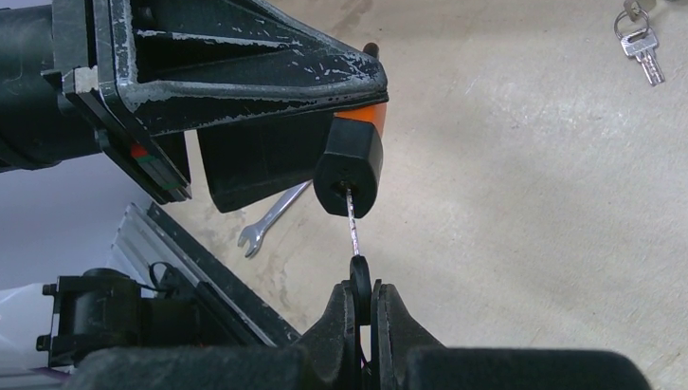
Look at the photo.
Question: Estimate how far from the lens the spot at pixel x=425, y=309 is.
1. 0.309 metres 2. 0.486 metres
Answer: 1. 0.309 metres

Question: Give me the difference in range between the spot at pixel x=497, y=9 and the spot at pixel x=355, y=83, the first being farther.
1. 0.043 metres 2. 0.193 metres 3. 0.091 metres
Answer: 2. 0.193 metres

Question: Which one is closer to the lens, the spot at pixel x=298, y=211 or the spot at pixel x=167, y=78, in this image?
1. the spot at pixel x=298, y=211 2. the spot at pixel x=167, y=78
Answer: 2. the spot at pixel x=167, y=78

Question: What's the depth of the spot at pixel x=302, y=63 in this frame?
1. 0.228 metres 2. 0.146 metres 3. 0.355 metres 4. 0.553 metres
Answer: 2. 0.146 metres

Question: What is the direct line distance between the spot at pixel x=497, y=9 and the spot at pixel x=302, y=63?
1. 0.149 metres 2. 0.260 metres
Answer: 2. 0.260 metres

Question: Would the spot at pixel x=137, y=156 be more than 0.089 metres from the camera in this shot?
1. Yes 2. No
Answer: 1. Yes

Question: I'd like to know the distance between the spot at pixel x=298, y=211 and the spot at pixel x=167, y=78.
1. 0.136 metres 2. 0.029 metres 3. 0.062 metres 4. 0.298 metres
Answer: 4. 0.298 metres

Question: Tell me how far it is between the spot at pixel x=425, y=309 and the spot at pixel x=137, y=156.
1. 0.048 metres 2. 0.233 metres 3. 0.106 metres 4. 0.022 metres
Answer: 2. 0.233 metres

